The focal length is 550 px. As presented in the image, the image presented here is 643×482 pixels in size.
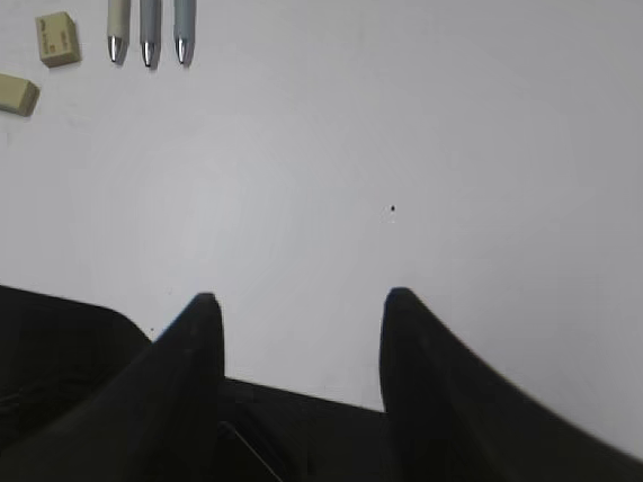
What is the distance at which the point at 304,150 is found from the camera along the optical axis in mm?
338

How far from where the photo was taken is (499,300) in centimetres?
31.8

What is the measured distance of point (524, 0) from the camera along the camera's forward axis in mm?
359

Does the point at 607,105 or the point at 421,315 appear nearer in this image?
the point at 421,315

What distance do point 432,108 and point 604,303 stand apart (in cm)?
14.9

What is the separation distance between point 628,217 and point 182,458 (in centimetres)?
31.7

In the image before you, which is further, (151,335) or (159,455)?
(151,335)

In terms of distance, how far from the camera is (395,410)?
11.0cm

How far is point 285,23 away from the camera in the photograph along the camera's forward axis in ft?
1.17

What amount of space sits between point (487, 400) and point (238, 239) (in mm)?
258

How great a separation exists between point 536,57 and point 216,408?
32.1 cm

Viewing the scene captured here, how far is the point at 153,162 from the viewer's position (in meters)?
0.34

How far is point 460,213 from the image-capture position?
329 millimetres

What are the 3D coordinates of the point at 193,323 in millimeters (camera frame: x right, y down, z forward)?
(-23, 15, 100)

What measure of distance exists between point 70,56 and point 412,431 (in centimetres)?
33.6

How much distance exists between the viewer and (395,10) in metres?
0.36

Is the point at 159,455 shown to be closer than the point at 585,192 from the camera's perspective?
Yes

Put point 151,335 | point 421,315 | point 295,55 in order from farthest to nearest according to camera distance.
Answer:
point 295,55 > point 151,335 > point 421,315

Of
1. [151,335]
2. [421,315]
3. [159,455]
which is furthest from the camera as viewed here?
[151,335]

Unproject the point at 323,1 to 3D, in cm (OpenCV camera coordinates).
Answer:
(0.1, -15.8, 36.0)

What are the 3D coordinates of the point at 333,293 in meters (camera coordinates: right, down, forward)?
(0.007, 0.030, 0.320)

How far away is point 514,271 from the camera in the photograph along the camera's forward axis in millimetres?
321

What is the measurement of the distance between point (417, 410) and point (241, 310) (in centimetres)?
23.1
